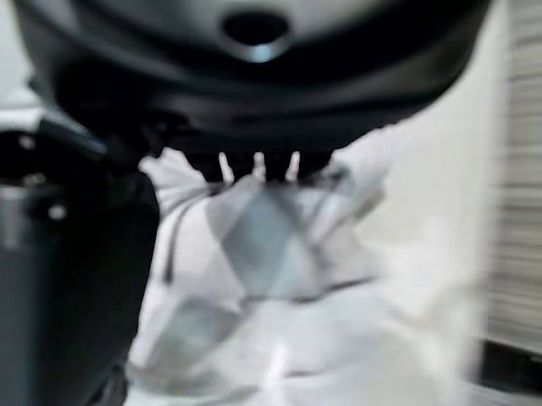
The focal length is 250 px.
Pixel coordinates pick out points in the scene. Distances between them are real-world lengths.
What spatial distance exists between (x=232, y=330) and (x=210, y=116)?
13.5cm

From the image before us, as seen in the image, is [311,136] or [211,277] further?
[211,277]

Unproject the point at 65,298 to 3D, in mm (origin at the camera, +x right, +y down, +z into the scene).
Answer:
(-49, 21, 62)

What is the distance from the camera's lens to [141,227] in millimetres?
79

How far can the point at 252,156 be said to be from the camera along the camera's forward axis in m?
0.111

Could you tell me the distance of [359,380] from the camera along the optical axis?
0.170m

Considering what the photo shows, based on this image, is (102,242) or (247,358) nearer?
(102,242)

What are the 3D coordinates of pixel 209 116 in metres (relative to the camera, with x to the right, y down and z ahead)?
(-0.015, -0.023, 0.062)

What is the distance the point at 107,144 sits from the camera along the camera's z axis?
0.062 metres

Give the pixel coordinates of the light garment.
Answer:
(271, 279)

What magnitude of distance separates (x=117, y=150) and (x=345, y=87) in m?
0.057

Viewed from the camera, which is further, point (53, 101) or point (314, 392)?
point (314, 392)

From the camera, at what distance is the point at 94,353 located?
0.074 metres

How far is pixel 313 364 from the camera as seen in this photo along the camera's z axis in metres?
0.161

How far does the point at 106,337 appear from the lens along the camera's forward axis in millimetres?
77

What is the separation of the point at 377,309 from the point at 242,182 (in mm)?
138

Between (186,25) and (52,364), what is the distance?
8.2 centimetres

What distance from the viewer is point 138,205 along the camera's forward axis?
75mm
